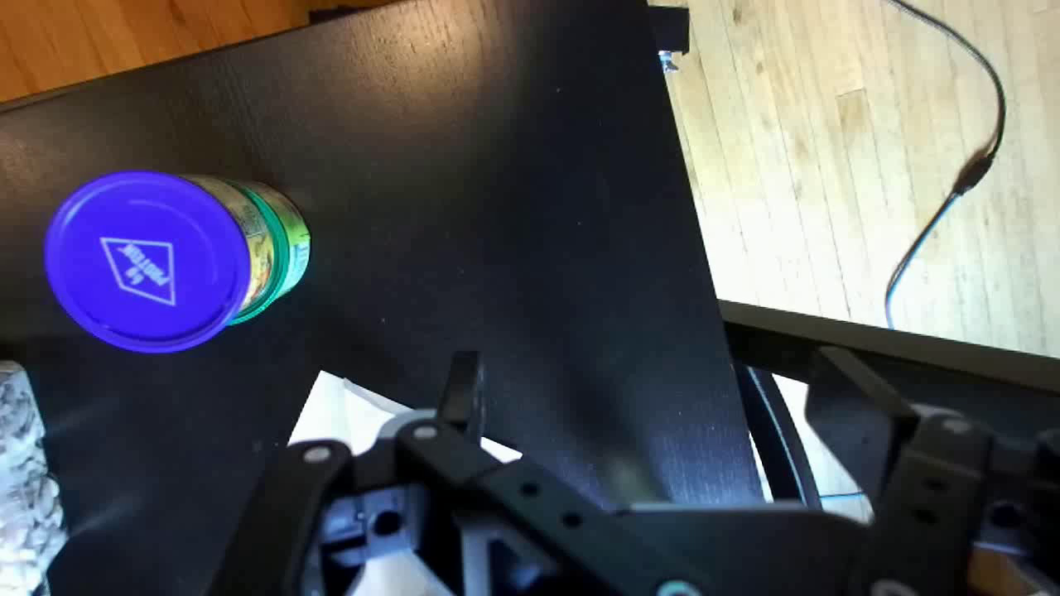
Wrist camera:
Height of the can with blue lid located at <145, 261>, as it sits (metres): 0.132
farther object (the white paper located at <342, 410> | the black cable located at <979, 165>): black cable
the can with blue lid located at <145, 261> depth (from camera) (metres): 0.288
